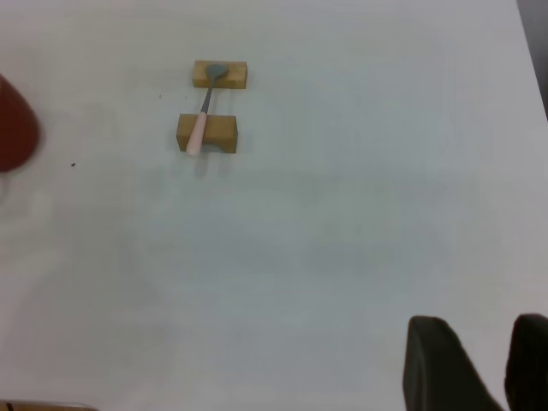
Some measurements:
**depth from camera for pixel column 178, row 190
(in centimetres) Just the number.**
54.6

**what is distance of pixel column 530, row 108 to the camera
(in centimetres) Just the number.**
60.1

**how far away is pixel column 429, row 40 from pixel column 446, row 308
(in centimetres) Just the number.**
34.6

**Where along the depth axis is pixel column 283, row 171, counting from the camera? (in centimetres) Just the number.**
55.9

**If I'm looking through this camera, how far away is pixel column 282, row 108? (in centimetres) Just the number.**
60.0

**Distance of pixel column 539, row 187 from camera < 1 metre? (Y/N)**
Y

